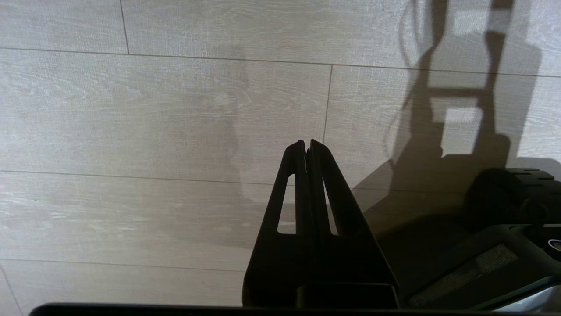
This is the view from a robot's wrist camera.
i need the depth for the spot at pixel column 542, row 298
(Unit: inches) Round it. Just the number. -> 10
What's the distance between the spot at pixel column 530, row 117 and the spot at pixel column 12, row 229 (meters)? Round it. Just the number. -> 0.91
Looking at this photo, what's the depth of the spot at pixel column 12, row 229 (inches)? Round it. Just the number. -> 21
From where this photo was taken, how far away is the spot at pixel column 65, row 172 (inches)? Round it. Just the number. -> 19
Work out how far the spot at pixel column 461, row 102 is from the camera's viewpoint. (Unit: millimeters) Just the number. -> 414
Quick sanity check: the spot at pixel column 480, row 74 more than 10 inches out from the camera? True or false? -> True
